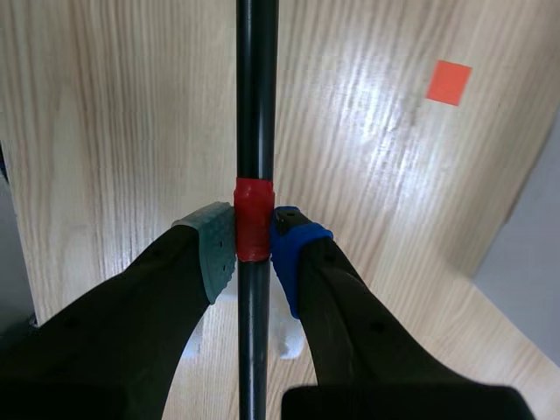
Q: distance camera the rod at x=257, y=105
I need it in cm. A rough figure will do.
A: 10 cm.
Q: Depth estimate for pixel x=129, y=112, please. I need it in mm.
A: 155 mm.
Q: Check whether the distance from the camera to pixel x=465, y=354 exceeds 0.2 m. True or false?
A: True.
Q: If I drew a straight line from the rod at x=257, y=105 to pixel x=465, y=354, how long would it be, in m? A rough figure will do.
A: 0.29 m.
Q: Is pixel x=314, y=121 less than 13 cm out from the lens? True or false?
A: False.
